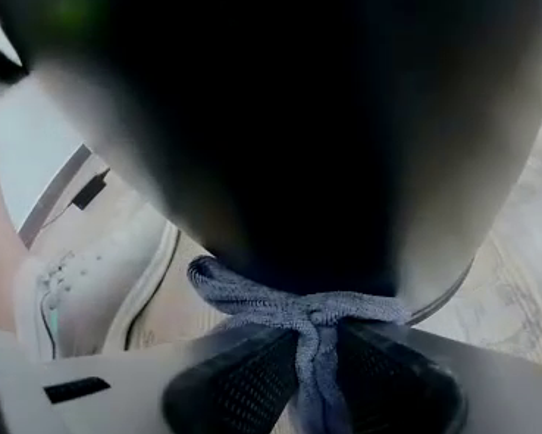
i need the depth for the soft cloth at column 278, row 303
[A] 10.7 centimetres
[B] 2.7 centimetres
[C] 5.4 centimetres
A
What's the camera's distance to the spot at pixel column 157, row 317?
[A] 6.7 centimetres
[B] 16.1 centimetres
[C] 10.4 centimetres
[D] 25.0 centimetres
D
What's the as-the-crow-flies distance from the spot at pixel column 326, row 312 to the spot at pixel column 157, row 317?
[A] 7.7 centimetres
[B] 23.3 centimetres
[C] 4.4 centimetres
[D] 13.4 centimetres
B
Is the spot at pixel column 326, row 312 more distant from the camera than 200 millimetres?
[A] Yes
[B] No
B
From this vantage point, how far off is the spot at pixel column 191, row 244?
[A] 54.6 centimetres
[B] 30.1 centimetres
B
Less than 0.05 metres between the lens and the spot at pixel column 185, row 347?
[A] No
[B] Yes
A
